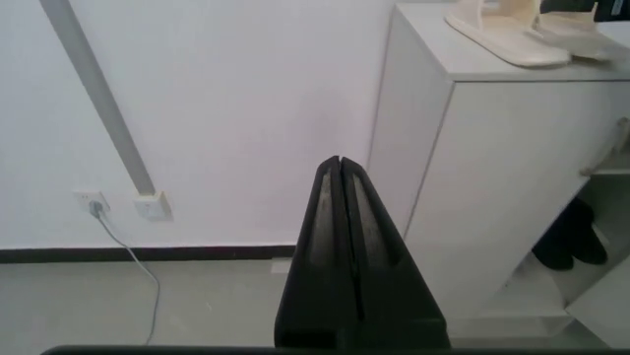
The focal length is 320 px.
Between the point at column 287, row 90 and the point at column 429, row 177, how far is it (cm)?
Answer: 30.0 cm
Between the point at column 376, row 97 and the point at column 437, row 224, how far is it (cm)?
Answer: 25.4 cm
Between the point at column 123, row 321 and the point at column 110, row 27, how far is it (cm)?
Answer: 64.4 cm
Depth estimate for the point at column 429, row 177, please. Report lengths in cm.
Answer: 38.8 cm
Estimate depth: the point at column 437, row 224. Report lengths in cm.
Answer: 45.1 cm
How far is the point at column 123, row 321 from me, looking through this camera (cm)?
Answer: 76.4 cm
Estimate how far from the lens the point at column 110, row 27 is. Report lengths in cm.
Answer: 49.3 cm
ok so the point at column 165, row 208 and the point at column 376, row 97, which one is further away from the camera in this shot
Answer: the point at column 165, row 208
